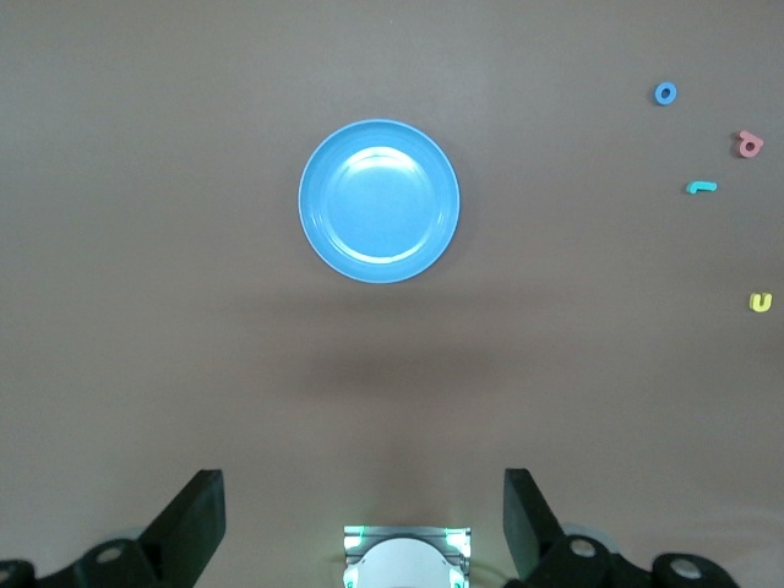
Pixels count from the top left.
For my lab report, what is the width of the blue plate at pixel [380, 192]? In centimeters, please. 19.6 centimeters or so.
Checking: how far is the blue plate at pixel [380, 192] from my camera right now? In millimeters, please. Approximately 596 millimeters.
